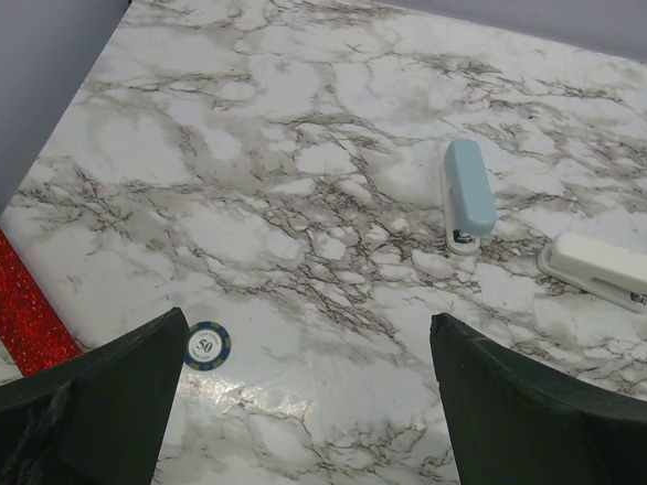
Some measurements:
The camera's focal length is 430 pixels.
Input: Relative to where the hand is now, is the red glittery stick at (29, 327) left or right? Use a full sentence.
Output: Relative to the end effector, the red glittery stick at (29, 327) falls on the left.
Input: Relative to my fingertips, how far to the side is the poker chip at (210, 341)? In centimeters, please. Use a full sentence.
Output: The left/right gap between the gripper fingers and the poker chip at (210, 341) measures 8.6 cm left.
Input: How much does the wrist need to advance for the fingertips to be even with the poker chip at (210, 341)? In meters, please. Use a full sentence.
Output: The poker chip at (210, 341) lies ahead of the gripper tips, along the gripper axis, by 0.098 m.
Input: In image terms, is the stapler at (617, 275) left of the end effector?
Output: No
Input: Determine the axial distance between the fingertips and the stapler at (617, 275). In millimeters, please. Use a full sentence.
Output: In the gripper's forward direction, the gap from the tips to the stapler at (617, 275) measures 142 mm.
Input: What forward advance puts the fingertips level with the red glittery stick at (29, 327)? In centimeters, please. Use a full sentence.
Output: Depth-wise, along the approach, the red glittery stick at (29, 327) lies in front of the fingers by 8.6 cm.
